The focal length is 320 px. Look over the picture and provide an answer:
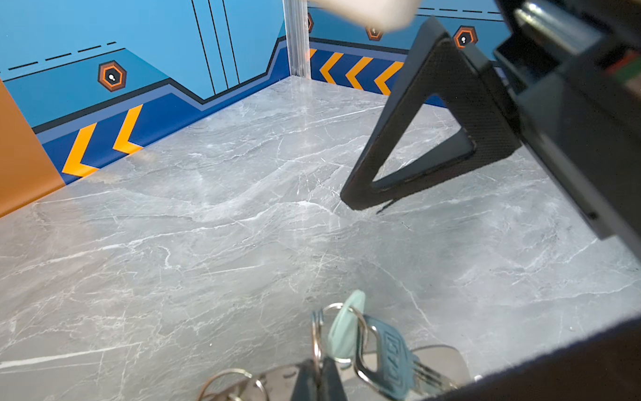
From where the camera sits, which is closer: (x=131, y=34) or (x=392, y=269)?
(x=392, y=269)

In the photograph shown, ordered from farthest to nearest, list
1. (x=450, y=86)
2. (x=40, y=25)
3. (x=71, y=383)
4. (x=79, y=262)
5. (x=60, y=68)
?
(x=60, y=68) → (x=40, y=25) → (x=79, y=262) → (x=71, y=383) → (x=450, y=86)

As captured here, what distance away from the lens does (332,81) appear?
33.25 inches

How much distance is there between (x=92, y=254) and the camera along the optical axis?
37.8cm

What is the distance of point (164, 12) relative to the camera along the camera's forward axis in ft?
1.846

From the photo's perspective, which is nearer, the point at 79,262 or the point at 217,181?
the point at 79,262

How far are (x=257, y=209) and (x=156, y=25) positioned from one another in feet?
1.279

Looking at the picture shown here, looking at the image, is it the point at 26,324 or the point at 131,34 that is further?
the point at 131,34

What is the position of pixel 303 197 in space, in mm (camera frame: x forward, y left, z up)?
(438, 24, 4)

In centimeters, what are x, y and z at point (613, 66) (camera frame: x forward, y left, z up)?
(6.4, -6.0, 2.6)

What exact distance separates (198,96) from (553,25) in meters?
0.688

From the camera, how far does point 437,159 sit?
14.9cm

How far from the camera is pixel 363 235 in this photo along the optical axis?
1.244ft

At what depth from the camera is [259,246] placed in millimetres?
373

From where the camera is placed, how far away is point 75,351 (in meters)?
0.288

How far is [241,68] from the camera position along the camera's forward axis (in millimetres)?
732

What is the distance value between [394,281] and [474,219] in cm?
14.1

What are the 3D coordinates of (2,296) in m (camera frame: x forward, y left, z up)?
(0.337, 0.338, -0.095)

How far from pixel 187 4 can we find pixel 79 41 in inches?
7.85

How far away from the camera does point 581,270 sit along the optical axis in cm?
32.7

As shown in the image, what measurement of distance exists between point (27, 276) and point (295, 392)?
426mm

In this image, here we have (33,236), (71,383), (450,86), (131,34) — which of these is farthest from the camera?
(131,34)

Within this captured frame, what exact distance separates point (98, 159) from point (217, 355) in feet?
1.473
